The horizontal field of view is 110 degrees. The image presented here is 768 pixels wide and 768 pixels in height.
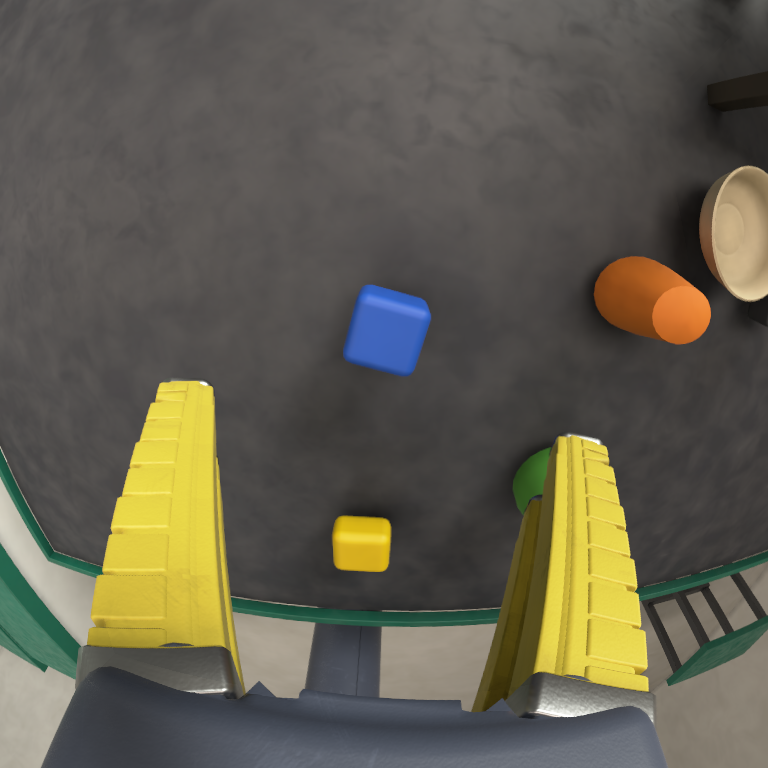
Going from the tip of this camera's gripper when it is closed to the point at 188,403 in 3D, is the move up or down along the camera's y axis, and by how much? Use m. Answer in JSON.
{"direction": "up", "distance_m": 0.021}

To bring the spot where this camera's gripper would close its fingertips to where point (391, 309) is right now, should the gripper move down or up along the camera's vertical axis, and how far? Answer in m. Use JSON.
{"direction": "up", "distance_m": 0.078}

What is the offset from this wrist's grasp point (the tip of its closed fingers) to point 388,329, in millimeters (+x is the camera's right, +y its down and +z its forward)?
(4, -65, 132)

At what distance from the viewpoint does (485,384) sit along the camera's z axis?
0.363m

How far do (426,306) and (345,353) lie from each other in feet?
0.224

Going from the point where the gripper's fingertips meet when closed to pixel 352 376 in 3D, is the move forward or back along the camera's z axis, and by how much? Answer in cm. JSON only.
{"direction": "forward", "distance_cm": 21.9}

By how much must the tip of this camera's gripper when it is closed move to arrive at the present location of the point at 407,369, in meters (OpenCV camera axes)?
(0.018, -0.038, 0.145)

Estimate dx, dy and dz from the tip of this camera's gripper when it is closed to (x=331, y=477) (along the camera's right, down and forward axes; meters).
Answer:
(-0.055, 0.072, 0.269)

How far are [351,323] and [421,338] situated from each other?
5.1 cm

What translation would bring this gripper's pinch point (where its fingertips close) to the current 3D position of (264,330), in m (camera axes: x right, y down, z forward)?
(-0.107, -0.075, 0.202)

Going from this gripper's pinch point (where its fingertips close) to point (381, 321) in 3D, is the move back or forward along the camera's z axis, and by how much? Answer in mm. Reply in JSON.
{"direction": "forward", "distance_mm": 130}

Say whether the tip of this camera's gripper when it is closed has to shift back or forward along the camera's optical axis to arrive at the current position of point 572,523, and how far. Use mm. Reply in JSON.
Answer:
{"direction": "back", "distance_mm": 55}

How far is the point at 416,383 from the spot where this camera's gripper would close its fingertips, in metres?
0.224

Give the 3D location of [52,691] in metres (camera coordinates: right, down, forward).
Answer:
(-4.334, 4.021, 2.759)

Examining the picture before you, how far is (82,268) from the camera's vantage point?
31.8cm

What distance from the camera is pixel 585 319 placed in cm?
33.3

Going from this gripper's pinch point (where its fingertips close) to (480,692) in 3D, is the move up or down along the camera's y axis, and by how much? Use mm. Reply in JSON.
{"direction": "down", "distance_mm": 52}

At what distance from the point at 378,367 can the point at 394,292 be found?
0.059m

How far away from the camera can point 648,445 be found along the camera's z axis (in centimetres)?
39.1

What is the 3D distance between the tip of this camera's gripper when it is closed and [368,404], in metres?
0.231
